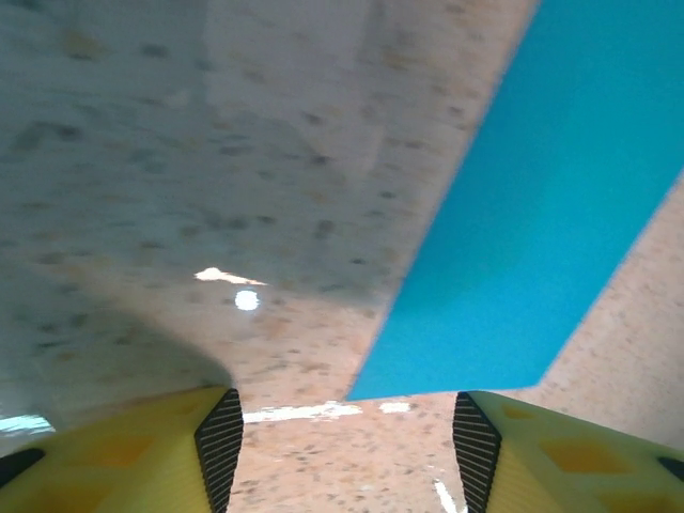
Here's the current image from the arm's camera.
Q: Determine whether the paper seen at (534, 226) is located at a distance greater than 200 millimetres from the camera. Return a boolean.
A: false
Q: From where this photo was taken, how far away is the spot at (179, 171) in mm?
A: roughly 65 millimetres
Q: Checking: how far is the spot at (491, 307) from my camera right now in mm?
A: roughly 125 millimetres
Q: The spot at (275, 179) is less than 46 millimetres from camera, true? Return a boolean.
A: false
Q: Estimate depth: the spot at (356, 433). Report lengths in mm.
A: roughly 125 millimetres
